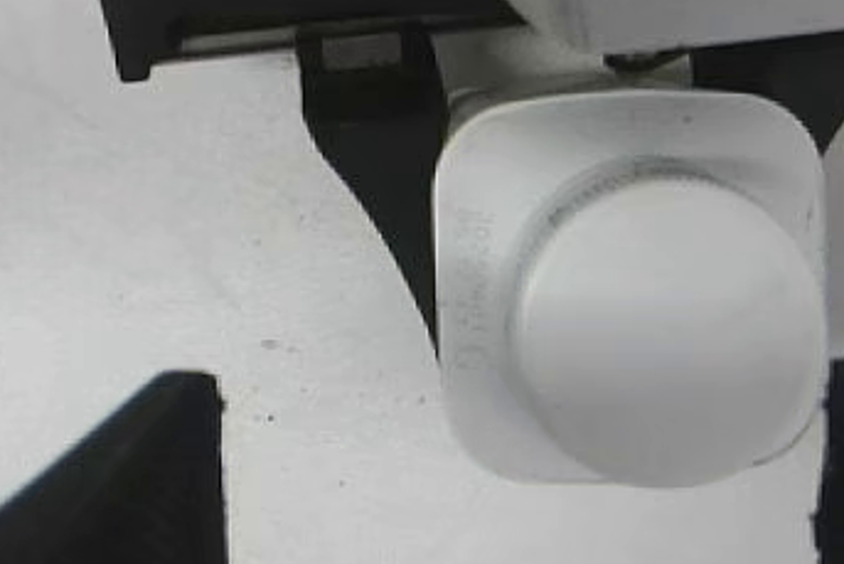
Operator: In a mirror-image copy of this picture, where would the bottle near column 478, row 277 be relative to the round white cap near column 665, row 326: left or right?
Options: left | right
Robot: right
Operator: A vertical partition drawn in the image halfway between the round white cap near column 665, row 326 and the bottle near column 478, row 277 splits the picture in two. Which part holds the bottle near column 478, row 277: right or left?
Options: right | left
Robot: left
